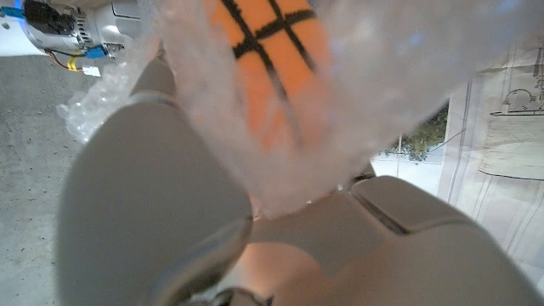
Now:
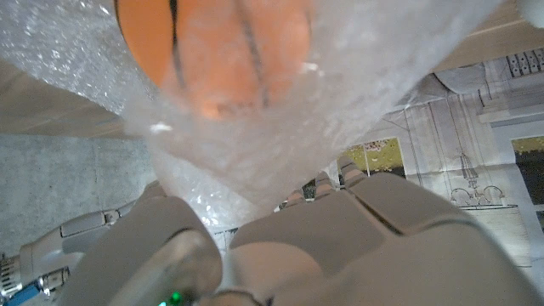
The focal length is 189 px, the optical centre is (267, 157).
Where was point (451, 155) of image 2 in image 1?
[527, 45]
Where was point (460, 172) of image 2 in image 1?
[531, 68]
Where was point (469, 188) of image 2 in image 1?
[535, 88]
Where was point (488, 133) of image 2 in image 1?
out of view
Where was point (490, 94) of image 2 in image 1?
out of view
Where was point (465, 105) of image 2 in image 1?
out of view
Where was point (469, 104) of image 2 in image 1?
out of view
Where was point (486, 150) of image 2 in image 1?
out of view
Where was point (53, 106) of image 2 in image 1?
out of view
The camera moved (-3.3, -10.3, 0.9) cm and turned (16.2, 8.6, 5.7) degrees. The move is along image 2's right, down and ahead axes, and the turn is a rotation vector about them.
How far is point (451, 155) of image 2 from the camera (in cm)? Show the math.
Same point in image 1: (527, 45)
Lens distortion: small, but non-square pixels can throw off triangulation
Depth by eye ≈ 41.3 cm
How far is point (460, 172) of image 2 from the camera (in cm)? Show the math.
Same point in image 1: (531, 68)
Lens distortion: small, but non-square pixels can throw off triangulation
Depth by eye ≈ 40.2 cm
